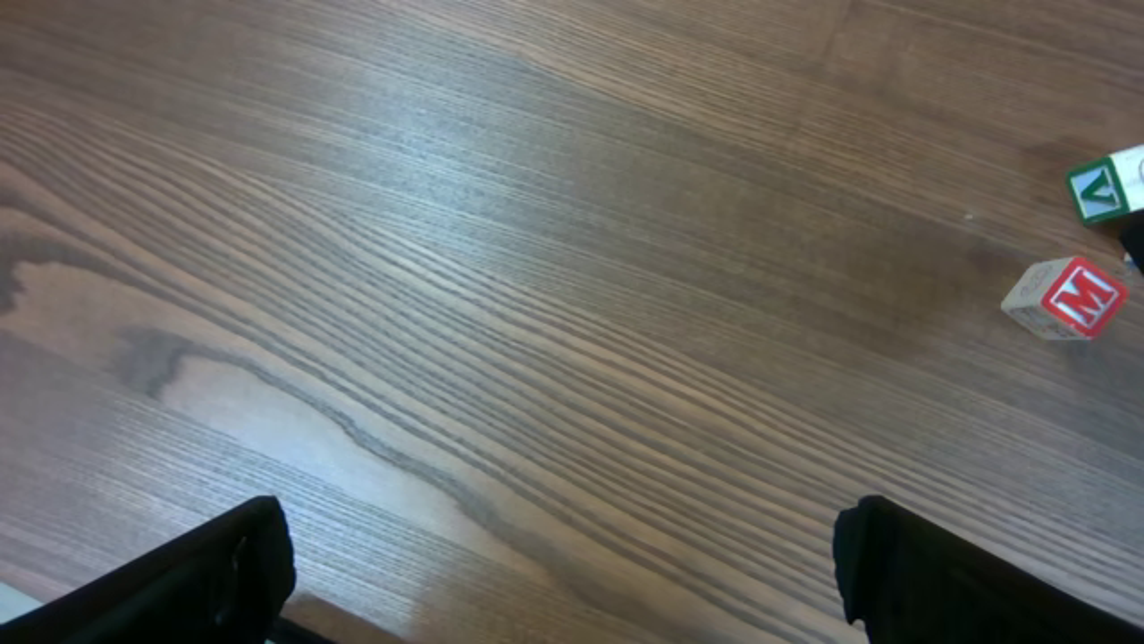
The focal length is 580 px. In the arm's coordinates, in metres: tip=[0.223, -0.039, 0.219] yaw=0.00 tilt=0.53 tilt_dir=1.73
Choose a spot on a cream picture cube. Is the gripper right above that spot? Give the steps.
Cream picture cube: at (1066, 297)
Going straight down, the gripper lands at: (609, 412)
Offset right in the picture ≈ 0.220 m
Offset up in the picture ≈ 0.061 m
Picture right, in the arm's axes = (cos(yaw), sin(yaw)) = (cos(0.00), sin(0.00)) = (1.000, 0.000)
Picture up, in the arm's axes = (-sin(yaw), cos(yaw)) = (0.000, 1.000)
Move = offset right · picture right + offset up · picture up = 0.220 · (1.000, 0.000) + 0.061 · (0.000, 1.000) = (0.220, 0.061) m
New position = tip + move = (0.223, -0.039) + (0.220, 0.061) = (0.443, 0.022) m
Length of the move = √(0.220² + 0.061²) = 0.228 m
Lined up (within 0.02 m)? 0.228 ≥ 0.02, so no
